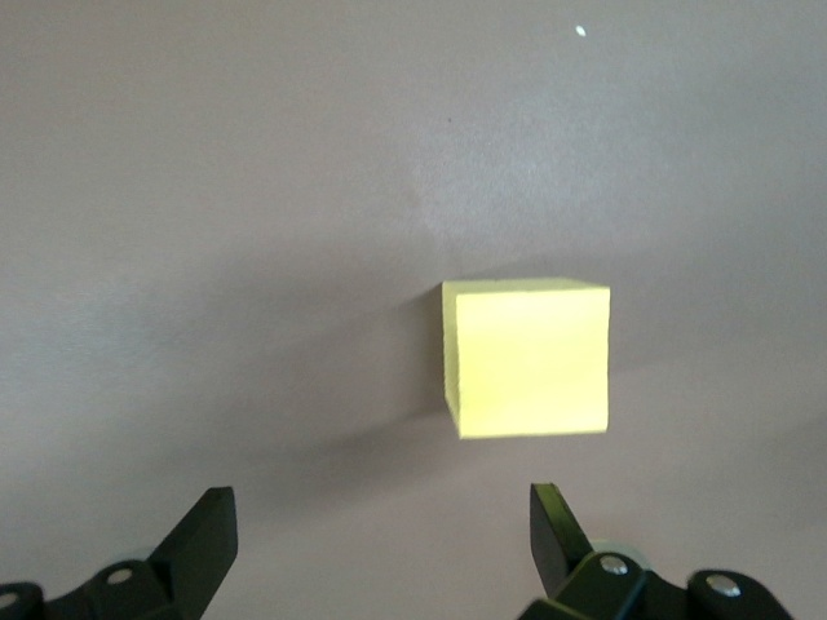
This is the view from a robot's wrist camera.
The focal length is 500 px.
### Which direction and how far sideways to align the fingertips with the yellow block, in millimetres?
right by 56

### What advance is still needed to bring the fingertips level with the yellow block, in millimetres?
44

